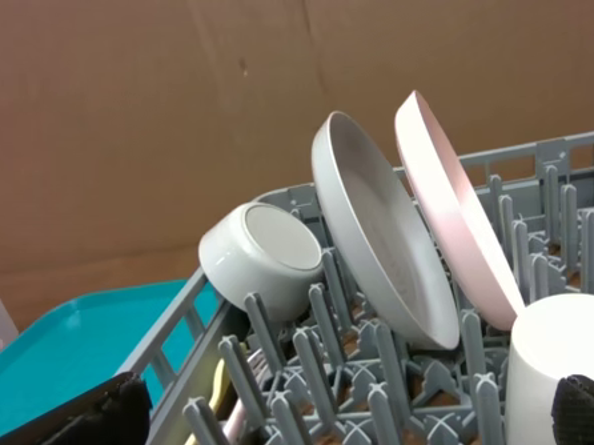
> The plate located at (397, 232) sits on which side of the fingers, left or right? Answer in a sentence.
For the plate located at (397, 232), it's right.
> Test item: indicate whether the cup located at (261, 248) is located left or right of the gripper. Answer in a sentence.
That's left.
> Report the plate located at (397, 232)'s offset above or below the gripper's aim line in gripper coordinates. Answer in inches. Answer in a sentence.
Move 3.1 inches down.
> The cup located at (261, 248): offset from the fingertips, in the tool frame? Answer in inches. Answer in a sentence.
Move 2.9 inches left, 3.3 inches down and 9.7 inches forward.
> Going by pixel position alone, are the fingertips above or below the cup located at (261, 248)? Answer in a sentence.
In the picture, the fingertips are below the cup located at (261, 248).
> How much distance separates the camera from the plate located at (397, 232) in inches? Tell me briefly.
Around 14.6 inches.
